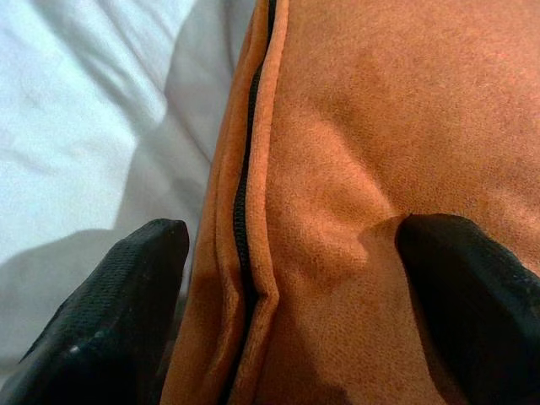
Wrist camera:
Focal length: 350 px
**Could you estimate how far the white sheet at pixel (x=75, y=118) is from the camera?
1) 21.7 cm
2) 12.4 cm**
2) 12.4 cm

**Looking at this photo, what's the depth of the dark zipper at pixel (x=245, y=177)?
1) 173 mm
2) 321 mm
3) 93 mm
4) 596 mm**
3) 93 mm

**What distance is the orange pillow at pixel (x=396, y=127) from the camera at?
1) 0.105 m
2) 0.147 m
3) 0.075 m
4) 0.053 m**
1) 0.105 m

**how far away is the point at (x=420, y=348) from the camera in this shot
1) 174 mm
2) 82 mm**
2) 82 mm

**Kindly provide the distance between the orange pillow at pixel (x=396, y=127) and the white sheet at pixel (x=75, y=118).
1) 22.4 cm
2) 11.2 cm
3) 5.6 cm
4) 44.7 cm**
2) 11.2 cm

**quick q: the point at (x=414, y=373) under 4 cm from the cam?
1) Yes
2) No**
2) No

